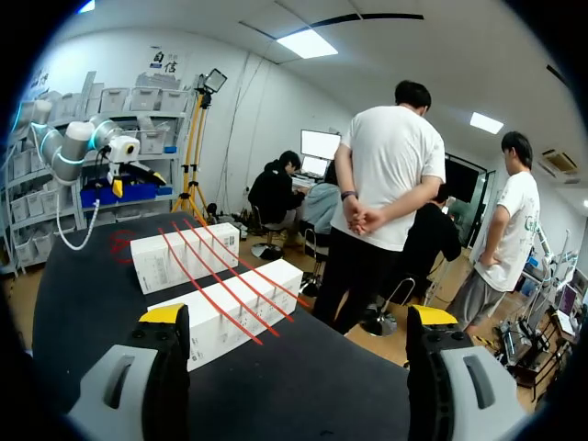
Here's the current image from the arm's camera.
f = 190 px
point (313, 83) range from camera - 313.8 cm.
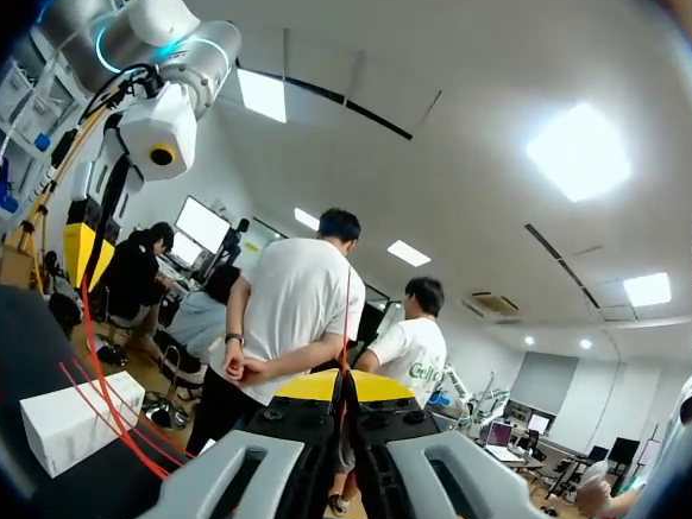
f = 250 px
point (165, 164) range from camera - 17.5 cm.
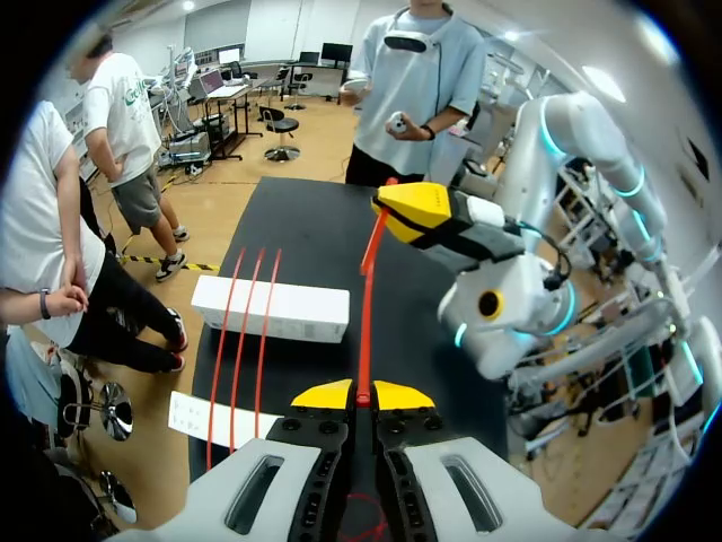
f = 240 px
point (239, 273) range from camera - 49.9 cm.
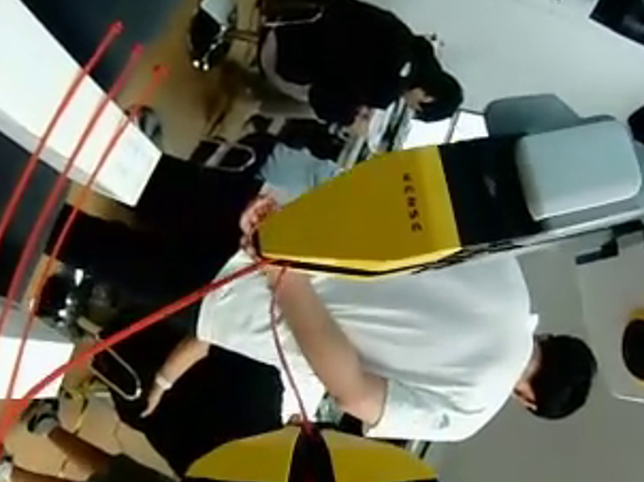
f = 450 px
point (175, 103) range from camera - 184.5 cm.
